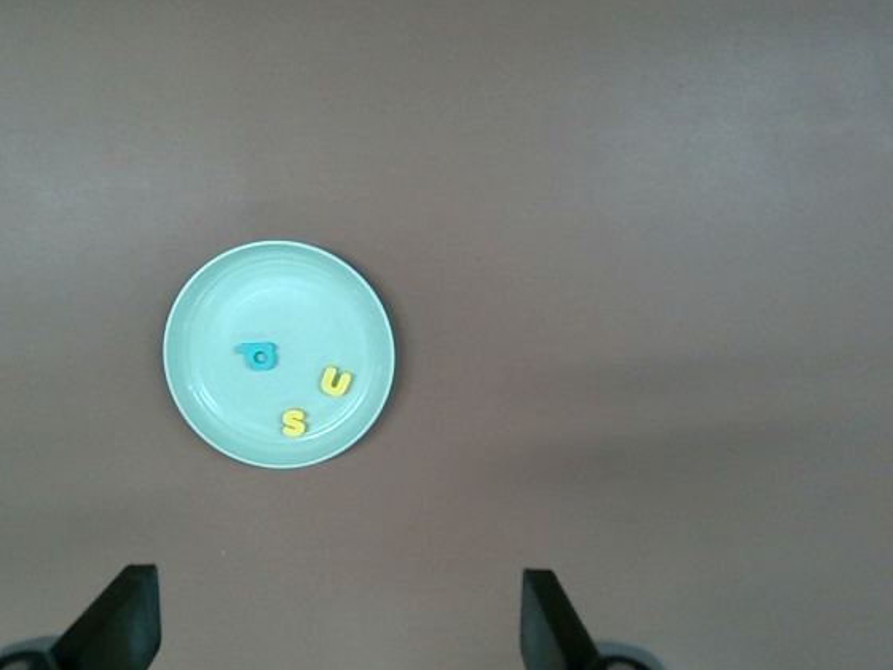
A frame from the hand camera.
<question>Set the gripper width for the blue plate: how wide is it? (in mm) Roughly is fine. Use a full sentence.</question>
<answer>Width-wise, the blue plate comes in at 199 mm.</answer>
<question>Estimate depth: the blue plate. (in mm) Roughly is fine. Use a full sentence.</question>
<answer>The image puts the blue plate at a depth of 547 mm.</answer>
